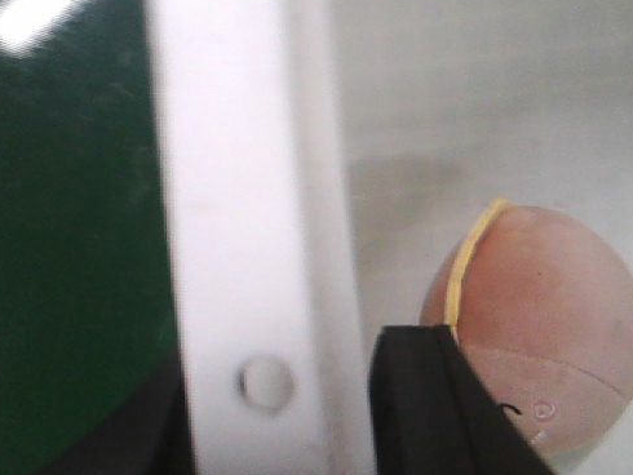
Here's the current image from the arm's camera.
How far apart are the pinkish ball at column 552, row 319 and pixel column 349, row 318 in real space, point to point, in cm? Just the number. 15.0
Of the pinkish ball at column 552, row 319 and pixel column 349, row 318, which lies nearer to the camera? pixel column 349, row 318
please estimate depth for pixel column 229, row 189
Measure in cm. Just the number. 7.1
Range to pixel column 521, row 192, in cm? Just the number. 29.0
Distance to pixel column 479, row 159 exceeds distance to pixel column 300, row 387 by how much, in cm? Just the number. 21.8
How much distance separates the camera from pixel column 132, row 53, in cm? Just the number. 28.7
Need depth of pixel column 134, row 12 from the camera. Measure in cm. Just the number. 28.6
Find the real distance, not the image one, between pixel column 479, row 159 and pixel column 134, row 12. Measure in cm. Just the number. 17.0
